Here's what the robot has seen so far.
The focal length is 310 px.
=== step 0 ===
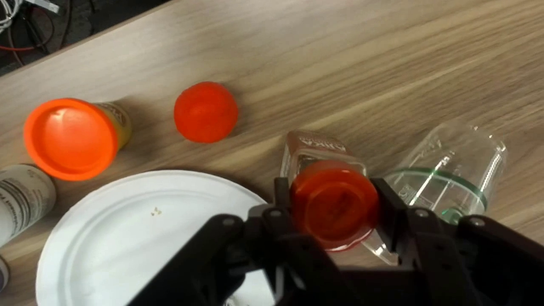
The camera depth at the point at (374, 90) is 9.9 in.
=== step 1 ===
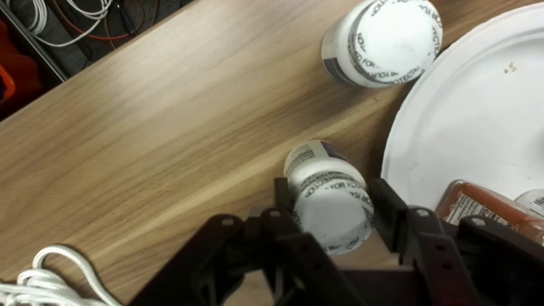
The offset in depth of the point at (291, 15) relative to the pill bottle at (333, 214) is 2.7 in.
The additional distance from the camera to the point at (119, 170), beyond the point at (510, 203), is 1.3 in.
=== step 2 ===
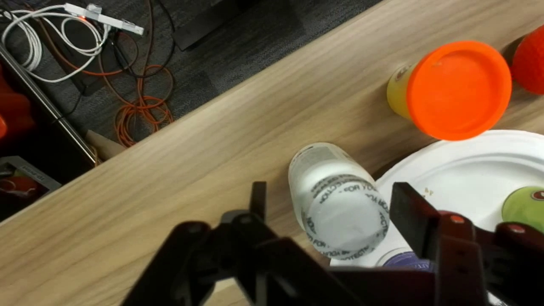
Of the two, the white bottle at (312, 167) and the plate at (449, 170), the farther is the plate.
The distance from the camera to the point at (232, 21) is 47.0 in.
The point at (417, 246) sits 5.3 in from the camera.
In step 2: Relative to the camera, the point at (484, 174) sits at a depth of 8.8 in.
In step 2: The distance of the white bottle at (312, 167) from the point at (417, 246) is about 2.4 in.
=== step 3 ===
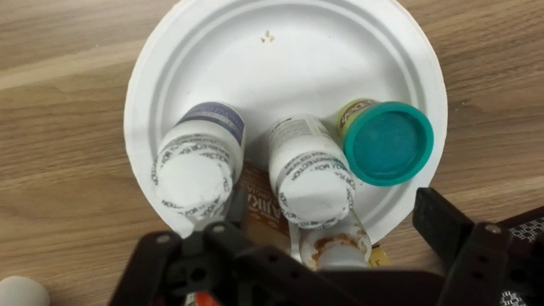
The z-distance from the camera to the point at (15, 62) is 8.2 in.
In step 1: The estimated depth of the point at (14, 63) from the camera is 39.7 in.
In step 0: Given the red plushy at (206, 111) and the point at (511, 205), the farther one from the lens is the point at (511, 205).
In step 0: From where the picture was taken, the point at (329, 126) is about 10.1 in away.
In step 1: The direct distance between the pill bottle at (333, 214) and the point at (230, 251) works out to 2.3 in.
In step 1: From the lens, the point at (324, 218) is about 5.8 in away.
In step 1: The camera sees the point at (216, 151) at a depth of 9.5 in.
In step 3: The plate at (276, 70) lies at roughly 8.4 in from the camera.
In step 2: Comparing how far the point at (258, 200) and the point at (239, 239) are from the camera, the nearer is the point at (239, 239).
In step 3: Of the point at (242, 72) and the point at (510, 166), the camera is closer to the point at (242, 72).
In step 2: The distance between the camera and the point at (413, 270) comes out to 3.8 in.
